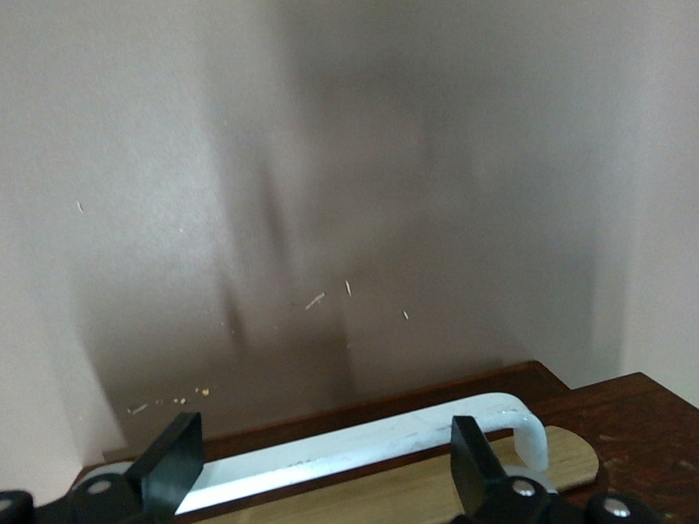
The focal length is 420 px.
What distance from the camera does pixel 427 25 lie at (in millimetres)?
248

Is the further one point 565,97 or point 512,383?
point 512,383

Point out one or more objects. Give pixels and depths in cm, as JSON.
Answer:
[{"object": "handle", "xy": [359, 445], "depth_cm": 15.1}]

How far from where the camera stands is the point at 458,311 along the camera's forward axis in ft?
1.020

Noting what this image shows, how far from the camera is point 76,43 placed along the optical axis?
0.221 meters

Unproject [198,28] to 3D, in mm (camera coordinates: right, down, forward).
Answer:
(-84, -130, 229)

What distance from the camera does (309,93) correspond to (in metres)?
0.248

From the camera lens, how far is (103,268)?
0.849ft

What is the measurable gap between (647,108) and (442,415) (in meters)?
0.266

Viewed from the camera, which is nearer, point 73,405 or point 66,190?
point 66,190

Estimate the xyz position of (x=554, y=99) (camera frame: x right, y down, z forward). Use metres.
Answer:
(0.131, -0.109, 0.274)

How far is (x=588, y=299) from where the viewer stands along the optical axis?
32.7 cm

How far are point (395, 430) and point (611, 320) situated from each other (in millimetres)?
263

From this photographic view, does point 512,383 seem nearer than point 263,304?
No

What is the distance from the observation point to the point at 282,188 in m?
0.263

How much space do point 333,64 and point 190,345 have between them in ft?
0.658

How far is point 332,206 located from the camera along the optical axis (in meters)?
0.272

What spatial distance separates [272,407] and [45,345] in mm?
153
